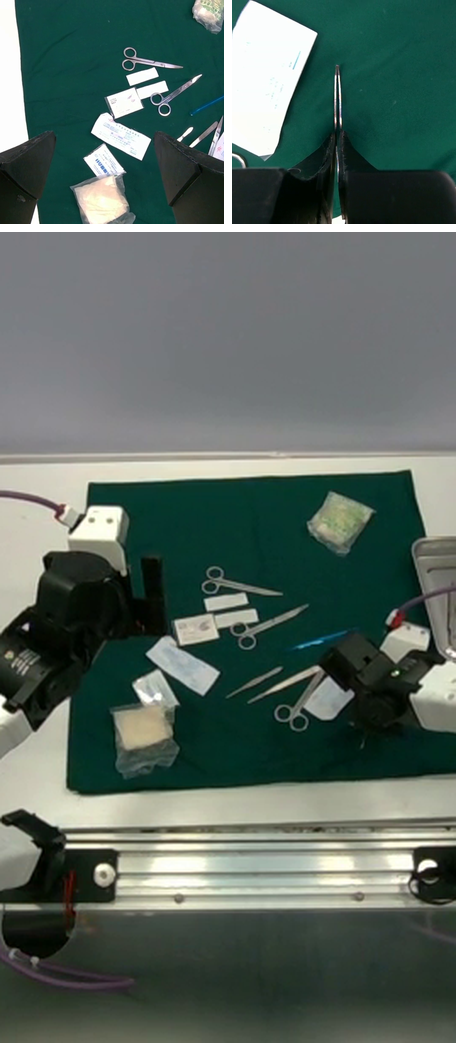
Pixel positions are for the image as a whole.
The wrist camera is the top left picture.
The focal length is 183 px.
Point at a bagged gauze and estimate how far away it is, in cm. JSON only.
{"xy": [100, 200], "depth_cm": 31.0}
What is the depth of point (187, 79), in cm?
40.6
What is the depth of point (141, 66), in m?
0.399
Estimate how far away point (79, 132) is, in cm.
35.5
